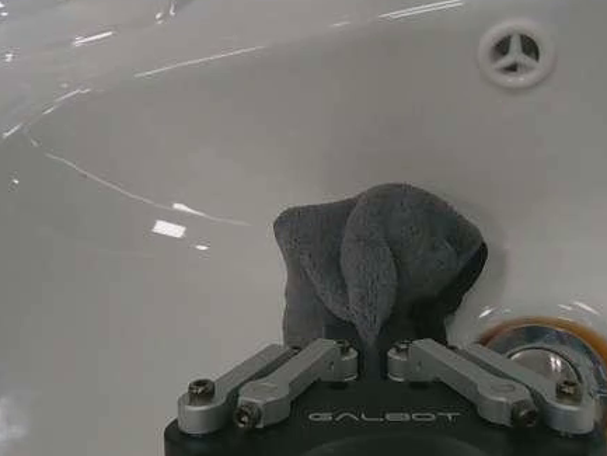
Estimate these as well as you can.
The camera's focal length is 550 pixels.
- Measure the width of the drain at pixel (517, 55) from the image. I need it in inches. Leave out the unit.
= 1.1
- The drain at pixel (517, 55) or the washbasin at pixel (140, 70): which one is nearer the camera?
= drain
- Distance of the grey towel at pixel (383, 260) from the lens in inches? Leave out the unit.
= 7.5
